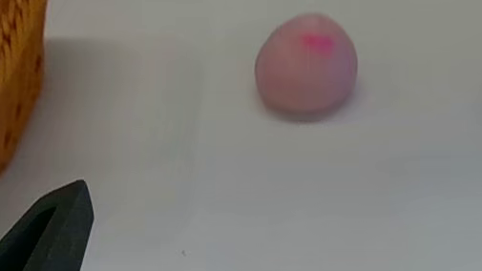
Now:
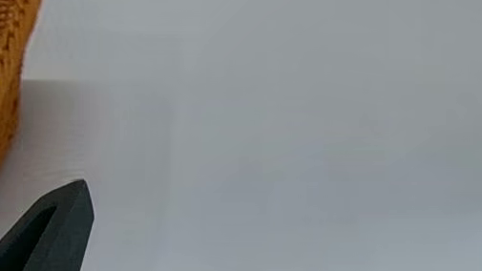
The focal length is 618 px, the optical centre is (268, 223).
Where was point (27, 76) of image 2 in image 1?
[50, 33]
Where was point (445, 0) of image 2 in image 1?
out of view
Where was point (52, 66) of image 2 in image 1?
[76, 23]
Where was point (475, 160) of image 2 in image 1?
out of view
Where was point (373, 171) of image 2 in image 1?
[416, 127]
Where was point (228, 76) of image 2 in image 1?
[260, 31]
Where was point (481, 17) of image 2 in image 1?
out of view
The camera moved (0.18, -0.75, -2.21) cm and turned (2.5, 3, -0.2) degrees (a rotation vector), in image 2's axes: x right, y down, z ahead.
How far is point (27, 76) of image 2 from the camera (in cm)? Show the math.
In image 1: (50, 33)
Lens distortion: small
Without the rotation = (50, 33) rotated by (-2.5, -3, 0.2) degrees = (17, 58)
Parallax in y = 58 - 76 = -18 px
Pixels from centre = 58 - 223 = -165 px
Depth = (focal length × move down - pixels from centre × move ahead) / parallax = (618 × (-0.75) - (-165) × (-2.21)) / (-18) = (-463.5 - 364.65) / (-18) = -828.15 / (-18) = 46.0 cm
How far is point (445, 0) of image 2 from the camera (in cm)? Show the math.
In image 1: out of view, so can't triangulate
Estimated depth ≈ 56.2 cm
